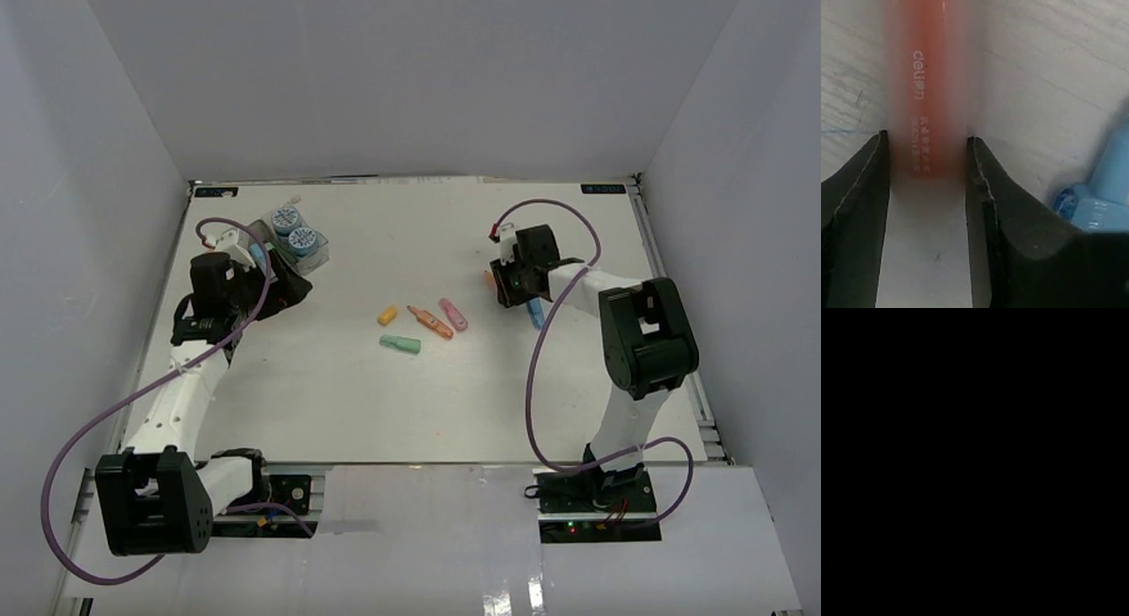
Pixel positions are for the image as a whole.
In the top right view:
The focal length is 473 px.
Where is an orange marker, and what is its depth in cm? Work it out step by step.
Position in the image: (921, 40)
Endpoints: (884, 21), (968, 20)
Size in the image = sqrt((968 - 884)^2 + (21 - 20)^2) = 84 px
True size ≈ 2.4 cm
Depth = focal length * true size / size in the image = 473 * 2.4 / 84 = 13.5 cm
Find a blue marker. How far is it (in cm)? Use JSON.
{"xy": [1111, 178], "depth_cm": 14.3}
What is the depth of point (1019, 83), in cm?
14.5
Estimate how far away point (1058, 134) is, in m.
0.149
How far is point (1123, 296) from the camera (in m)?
0.031
